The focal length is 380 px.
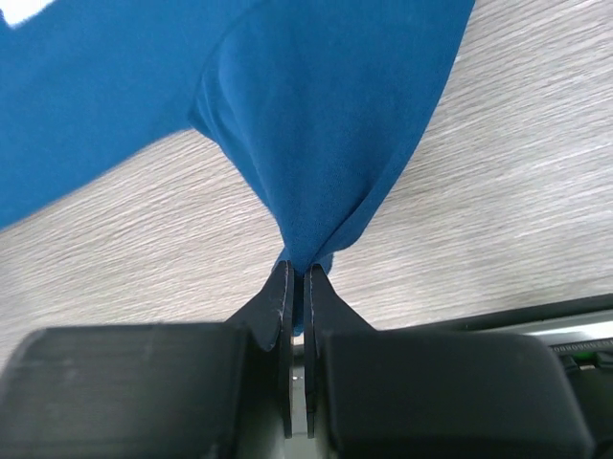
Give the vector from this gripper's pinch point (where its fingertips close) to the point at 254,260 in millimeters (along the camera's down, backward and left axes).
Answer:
(5, -126, 37)

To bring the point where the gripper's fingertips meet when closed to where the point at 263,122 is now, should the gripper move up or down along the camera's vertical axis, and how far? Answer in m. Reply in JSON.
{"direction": "up", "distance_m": 0.081}

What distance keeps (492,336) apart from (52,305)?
42.9 cm

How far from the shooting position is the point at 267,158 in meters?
0.222

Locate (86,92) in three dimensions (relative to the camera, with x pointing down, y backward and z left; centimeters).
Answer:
(-9.8, -26.7, 15.9)

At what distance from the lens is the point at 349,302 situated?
0.854 feet

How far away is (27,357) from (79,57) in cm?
29.1

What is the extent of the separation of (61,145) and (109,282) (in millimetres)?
120

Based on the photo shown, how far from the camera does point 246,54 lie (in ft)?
0.724

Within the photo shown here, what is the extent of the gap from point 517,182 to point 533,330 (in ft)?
0.301

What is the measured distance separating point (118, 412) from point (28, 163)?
36.2 cm

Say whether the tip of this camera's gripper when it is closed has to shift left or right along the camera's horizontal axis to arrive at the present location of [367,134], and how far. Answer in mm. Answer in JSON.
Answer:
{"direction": "right", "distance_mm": 37}

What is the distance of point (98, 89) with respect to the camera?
10.34 inches

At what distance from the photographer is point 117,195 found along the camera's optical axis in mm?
300

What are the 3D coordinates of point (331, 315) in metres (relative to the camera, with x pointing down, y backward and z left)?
(0.022, -0.094, -0.006)

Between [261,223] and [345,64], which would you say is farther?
[261,223]

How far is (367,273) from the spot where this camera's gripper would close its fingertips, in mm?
110

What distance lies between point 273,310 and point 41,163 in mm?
307

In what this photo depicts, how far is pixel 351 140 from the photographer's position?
21.5 cm

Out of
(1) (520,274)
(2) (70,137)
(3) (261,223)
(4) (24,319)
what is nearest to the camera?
(1) (520,274)

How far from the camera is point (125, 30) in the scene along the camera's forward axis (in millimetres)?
241

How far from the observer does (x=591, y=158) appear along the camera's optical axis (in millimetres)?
194

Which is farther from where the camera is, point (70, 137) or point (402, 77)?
point (70, 137)

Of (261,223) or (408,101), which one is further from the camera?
(261,223)

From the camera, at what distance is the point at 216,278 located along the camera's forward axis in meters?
0.290

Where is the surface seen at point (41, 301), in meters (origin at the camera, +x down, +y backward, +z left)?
(0.072, -0.367, 0.264)

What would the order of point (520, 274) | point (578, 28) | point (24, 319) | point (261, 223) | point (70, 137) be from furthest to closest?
point (24, 319), point (70, 137), point (261, 223), point (520, 274), point (578, 28)
